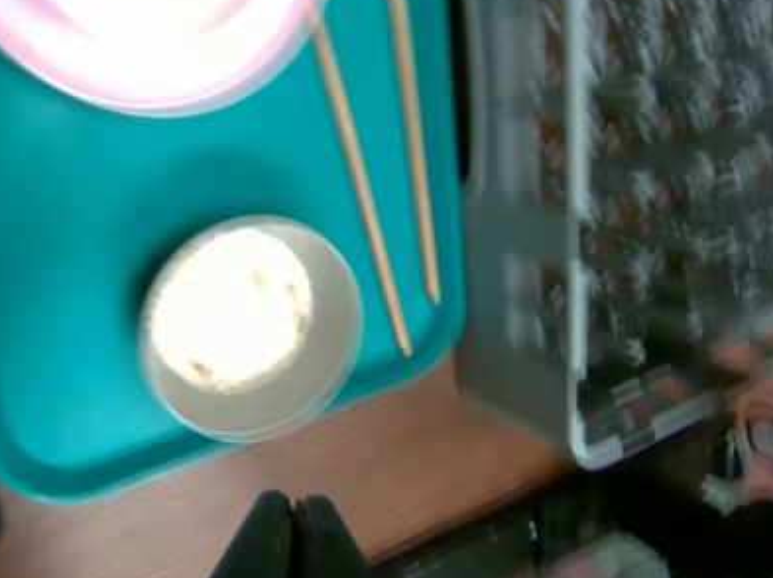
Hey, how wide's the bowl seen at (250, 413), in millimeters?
121 millimeters

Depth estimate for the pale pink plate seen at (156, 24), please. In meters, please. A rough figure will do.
0.31 meters

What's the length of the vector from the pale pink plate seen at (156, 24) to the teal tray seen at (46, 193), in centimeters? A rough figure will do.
10 centimeters

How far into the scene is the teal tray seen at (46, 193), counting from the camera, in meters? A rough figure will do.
0.32 meters

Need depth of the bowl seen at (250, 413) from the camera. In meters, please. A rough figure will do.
0.36 meters

